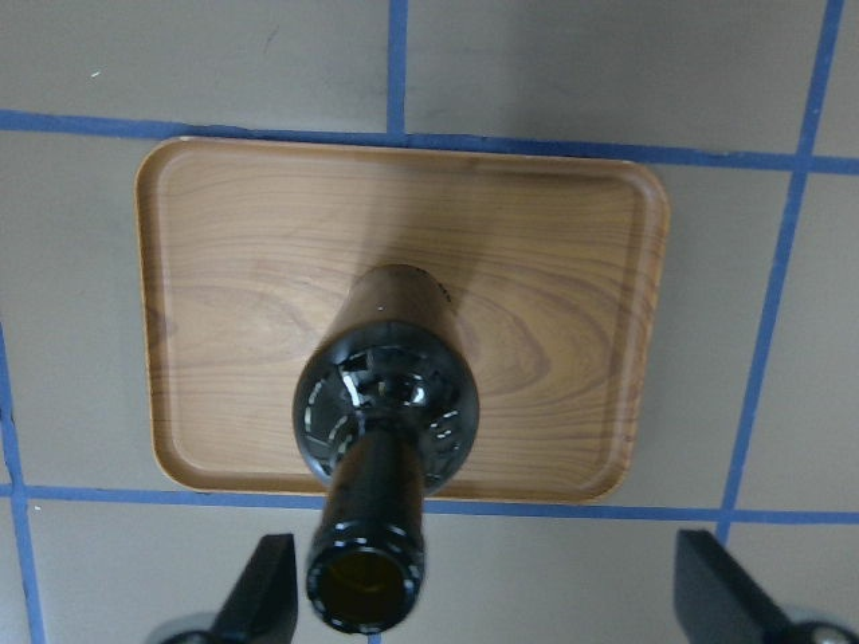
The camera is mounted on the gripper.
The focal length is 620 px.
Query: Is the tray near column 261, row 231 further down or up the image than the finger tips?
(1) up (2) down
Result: (1) up
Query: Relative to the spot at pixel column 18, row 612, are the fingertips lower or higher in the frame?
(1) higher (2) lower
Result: (1) higher
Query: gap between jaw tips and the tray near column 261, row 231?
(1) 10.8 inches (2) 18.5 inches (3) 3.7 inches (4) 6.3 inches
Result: (1) 10.8 inches
